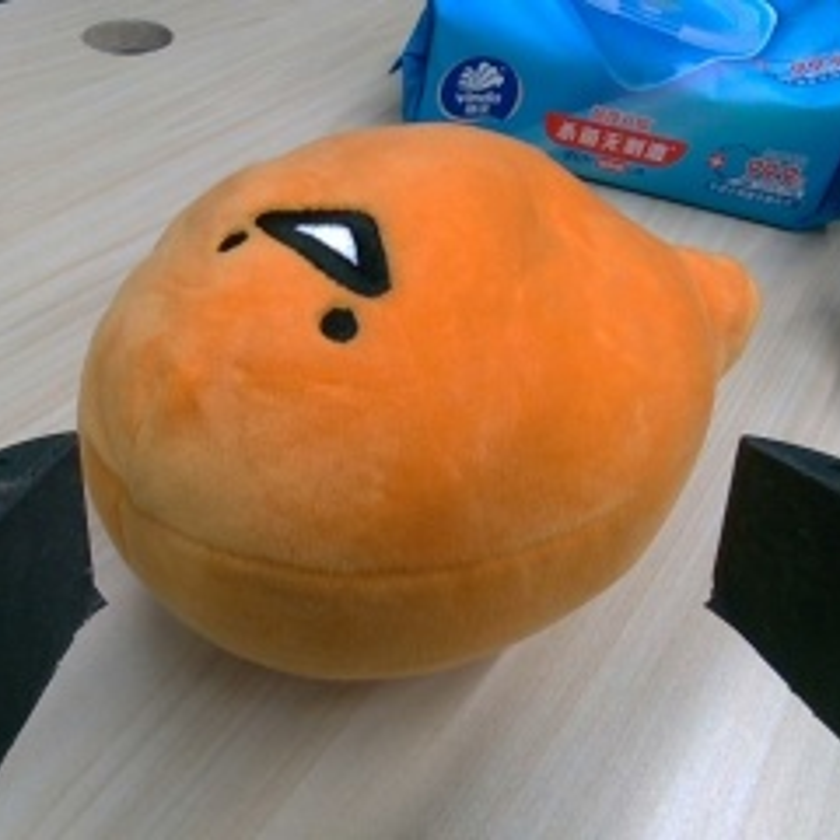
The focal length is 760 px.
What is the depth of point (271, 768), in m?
0.17
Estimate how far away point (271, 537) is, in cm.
11.7
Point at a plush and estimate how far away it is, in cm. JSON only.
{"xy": [400, 404], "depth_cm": 11.6}
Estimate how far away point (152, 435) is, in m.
0.12
